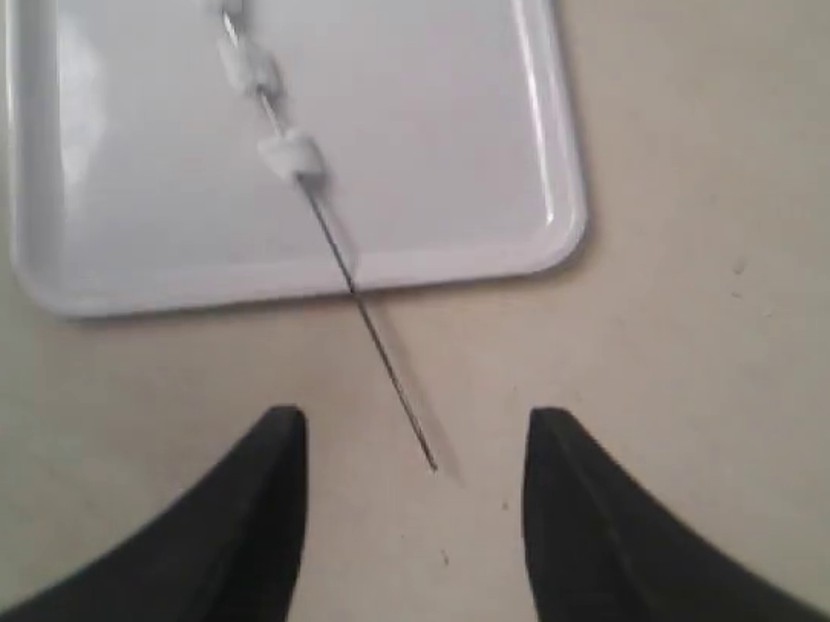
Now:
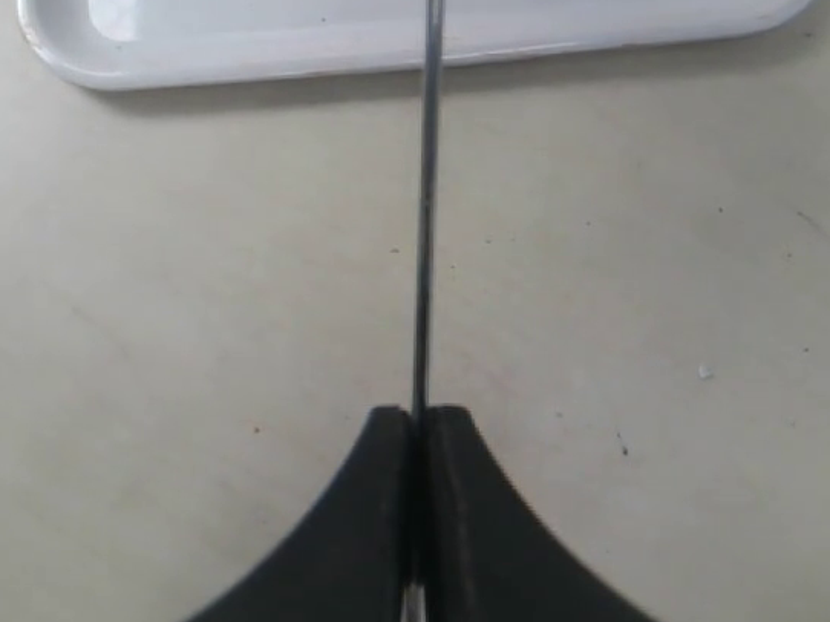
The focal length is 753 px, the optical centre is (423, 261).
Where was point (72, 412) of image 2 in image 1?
[55, 555]
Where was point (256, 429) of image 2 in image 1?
hidden
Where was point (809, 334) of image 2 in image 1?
hidden
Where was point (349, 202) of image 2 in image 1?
[256, 395]
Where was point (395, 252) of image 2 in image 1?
hidden
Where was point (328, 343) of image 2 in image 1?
hidden
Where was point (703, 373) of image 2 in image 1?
[498, 512]
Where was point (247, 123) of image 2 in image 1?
[182, 338]
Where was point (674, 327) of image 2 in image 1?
[479, 480]
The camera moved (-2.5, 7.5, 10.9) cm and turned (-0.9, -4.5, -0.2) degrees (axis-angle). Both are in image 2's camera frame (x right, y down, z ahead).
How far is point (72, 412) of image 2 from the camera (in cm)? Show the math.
In image 1: (55, 555)
Lens distortion: small
With the camera's turn undone = (55, 555) rotated by (0.9, 4.5, 0.2) degrees = (127, 531)
Shift in y = 531 − 412 = 119 px
Pixels from centre = 531 − 261 = 270 px
Depth = (focal length × move down − pixels from centre × move ahead) / shift = (753 × 7.5 − 270 × 10.9) / 119 = (5647.5 − 2943) / 119 = 2704.5 / 119 = 22.7 cm
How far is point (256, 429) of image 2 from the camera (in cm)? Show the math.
In image 1: hidden, so can't triangulate
Depth by eye ≈ 23.2 cm
